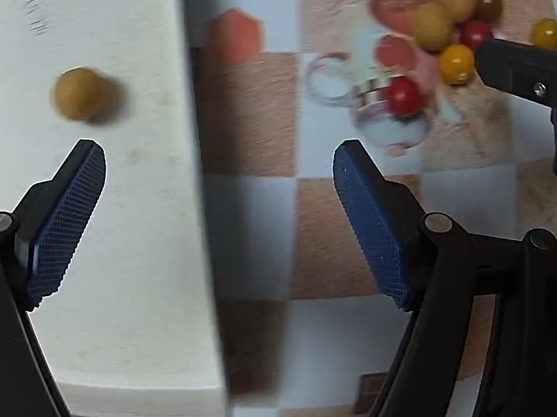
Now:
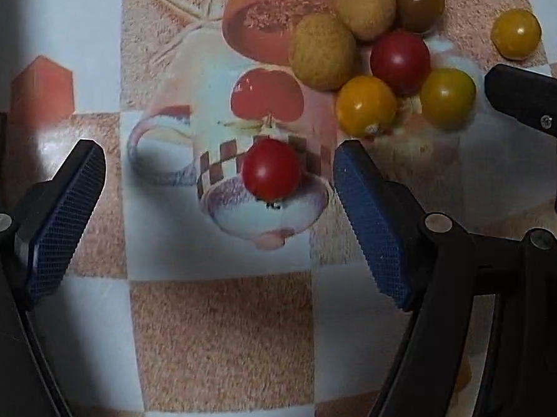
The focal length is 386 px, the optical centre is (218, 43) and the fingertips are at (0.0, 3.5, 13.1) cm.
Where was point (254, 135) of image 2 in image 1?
[389, 76]
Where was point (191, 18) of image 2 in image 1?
out of view
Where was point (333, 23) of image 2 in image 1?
[442, 8]
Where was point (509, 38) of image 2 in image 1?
[541, 37]
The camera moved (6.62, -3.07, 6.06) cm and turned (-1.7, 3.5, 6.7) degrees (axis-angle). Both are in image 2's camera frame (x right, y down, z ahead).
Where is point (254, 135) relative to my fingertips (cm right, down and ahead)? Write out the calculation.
Same point in image 1: (389, 76)
Lens distortion: too large to triangulate
Depth ≈ 13.4 cm
Right of the camera = (x - centre x) * depth / focal length = (254 - 218) * 13.4 / 386 = 1.2 cm
Down from the camera = (y - centre y) * depth / focal length = (135 - 43) * 13.4 / 386 = 3.2 cm
Offset = (right, down, depth) - fingertips = (1.2, 3.2, 13.4) - (0.0, 3.5, 13.1) = (1.2, -0.3, 0.3) cm
If I closed now, would that point be between the fingertips? yes
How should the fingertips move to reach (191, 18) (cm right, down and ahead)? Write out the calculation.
Same point in image 1: out of view, so can't triangulate
Depth ≈ 15.1 cm
Right of the camera = (x - centre x) * depth / focal length = (191 - 218) * 15.1 / 386 = -1.1 cm
Down from the camera = (y - centre y) * depth / focal length = (18 - 43) * 15.1 / 386 = -1.0 cm
Offset = (right, down, depth) - fingertips = (-1.1, -1.0, 15.1) - (0.0, 3.5, 13.1) = (-1.1, -4.5, 2.0) cm
If I closed now, would that point be between the fingertips? no
